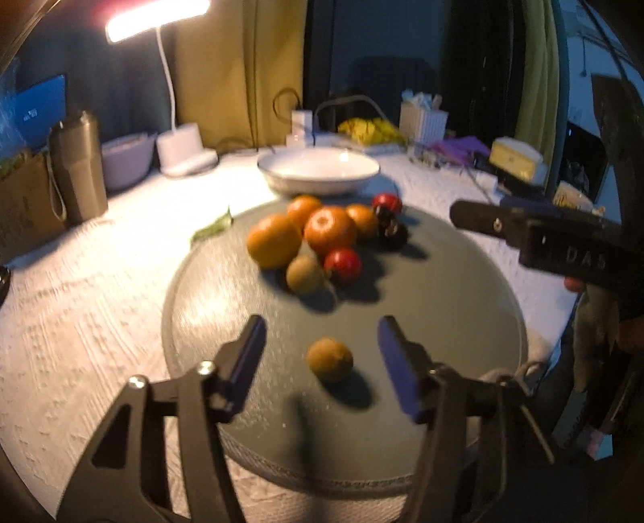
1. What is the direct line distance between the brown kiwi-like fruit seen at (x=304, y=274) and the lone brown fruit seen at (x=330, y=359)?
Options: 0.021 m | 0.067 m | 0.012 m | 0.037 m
0.067 m
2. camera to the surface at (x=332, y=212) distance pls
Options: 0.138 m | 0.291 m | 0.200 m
0.200 m
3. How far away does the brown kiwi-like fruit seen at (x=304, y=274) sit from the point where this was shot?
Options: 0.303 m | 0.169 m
0.169 m
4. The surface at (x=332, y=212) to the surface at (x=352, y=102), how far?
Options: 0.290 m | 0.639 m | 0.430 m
0.430 m
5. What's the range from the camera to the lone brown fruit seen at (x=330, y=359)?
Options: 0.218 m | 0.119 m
0.119 m
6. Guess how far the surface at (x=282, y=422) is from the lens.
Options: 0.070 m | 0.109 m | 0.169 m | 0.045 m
0.109 m
